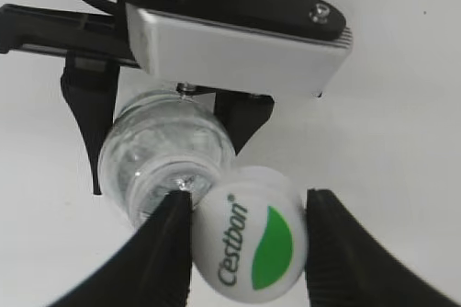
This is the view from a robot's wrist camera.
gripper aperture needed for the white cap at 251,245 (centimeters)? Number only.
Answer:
2.8
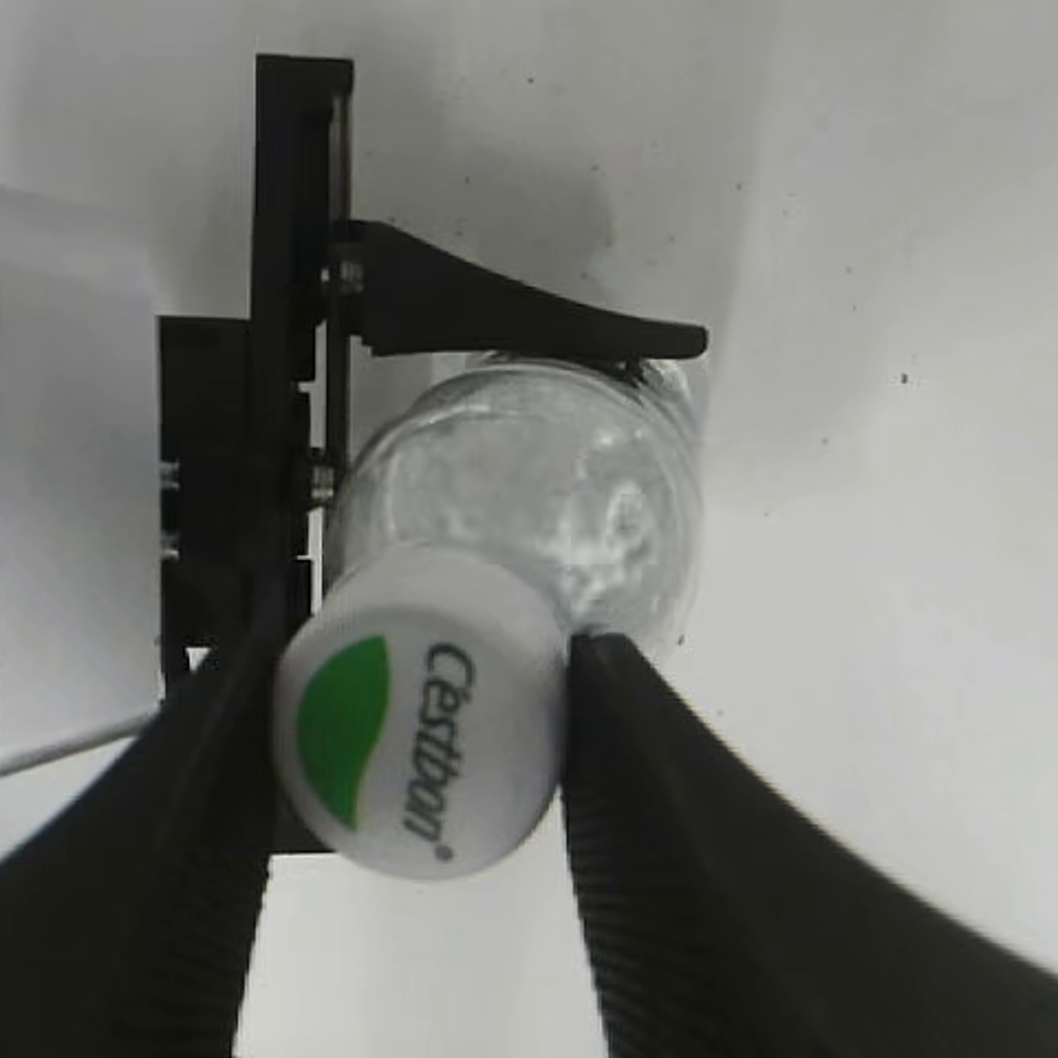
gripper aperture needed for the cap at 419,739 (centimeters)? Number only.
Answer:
3.0
